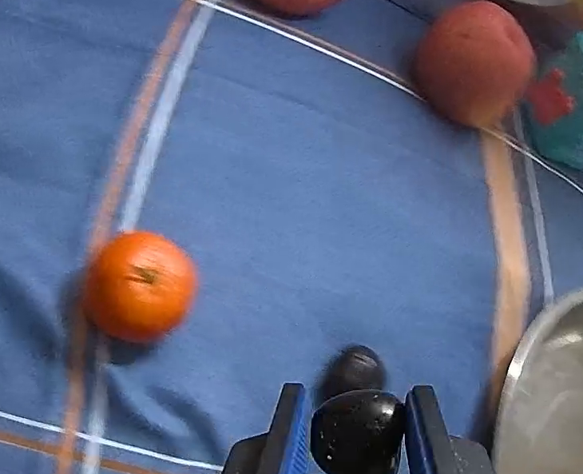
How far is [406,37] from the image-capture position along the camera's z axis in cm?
31.9

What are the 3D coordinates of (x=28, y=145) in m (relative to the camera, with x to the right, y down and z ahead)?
(-0.112, -0.039, 0.183)

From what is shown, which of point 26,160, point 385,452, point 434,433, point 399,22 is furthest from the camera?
point 399,22

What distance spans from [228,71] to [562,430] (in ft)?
0.94

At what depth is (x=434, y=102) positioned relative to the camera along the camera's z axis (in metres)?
0.29

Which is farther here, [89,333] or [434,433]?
[89,333]

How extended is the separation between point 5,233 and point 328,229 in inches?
5.66

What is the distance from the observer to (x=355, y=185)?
0.25m

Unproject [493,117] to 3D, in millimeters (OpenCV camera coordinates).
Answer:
(127, -78, 287)

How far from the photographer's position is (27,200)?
17.6 centimetres

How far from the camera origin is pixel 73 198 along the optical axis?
7.27 inches

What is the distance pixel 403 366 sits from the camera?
220 millimetres

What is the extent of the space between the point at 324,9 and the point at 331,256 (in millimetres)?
153

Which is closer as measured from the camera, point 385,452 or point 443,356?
point 385,452

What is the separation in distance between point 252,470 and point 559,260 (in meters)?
0.28

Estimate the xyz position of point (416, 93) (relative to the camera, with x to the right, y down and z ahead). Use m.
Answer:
(0.078, -0.093, 0.298)

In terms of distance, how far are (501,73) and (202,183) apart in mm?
185

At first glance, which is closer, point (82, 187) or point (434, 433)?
point (434, 433)

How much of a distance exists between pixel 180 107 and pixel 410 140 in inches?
5.23

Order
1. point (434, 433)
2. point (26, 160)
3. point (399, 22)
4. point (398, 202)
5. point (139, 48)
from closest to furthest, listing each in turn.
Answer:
1. point (434, 433)
2. point (26, 160)
3. point (139, 48)
4. point (398, 202)
5. point (399, 22)

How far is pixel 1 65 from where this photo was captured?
189 millimetres

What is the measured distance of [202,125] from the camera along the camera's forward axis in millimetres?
221

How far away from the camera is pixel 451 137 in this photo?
29.3 centimetres
